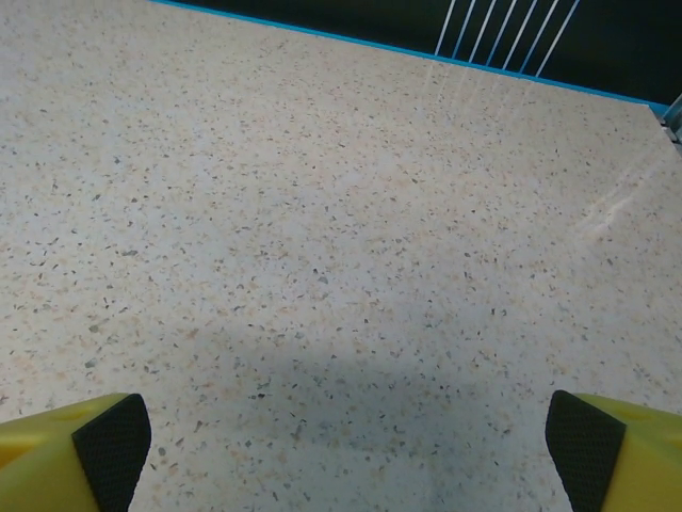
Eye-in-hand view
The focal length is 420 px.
Operator: Which of these is closer to the viewer: point x=172, y=335 or point x=663, y=363? Answer in JSON.
Robot: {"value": "point x=172, y=335"}
Operator: Estimate how far point x=654, y=448 lies from point x=172, y=335 in the physical scene. Give it in cm. Answer in JSON.
Robot: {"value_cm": 18.1}
Operator: How much more remote from the camera is point x=620, y=386 than point x=654, y=448 (cm)? Answer in JSON.
Robot: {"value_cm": 14.9}
Operator: Identify whichever of point x=118, y=35 and point x=210, y=361 lies farther from the camera. Answer in JSON.
Robot: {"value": "point x=118, y=35"}
Operator: For this image, determine the depth of point x=85, y=73. Give it in cm. Answer in JSON.
Robot: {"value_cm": 30.3}
Operator: Give an estimate of the distance between point x=663, y=363 and point x=85, y=73. Give it in cm. Answer in JSON.
Robot: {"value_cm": 42.0}
Operator: Distance of point x=620, y=386 relative to point x=210, y=361 (cm)? Answer in JSON.
Robot: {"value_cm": 20.6}
